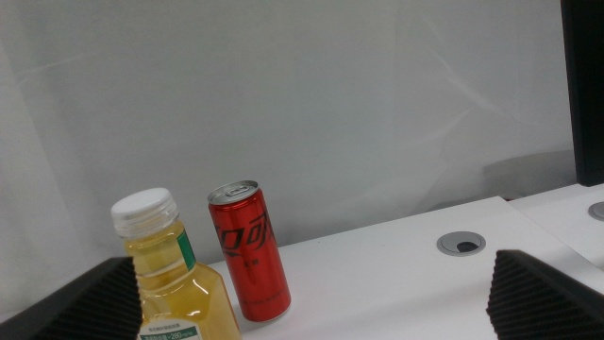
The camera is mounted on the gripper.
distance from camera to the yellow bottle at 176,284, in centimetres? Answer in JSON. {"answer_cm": 29.0}
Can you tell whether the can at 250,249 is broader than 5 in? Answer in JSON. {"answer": false}
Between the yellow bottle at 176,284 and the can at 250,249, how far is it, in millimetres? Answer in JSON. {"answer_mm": 144}
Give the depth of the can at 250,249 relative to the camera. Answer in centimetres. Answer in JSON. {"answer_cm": 43.0}
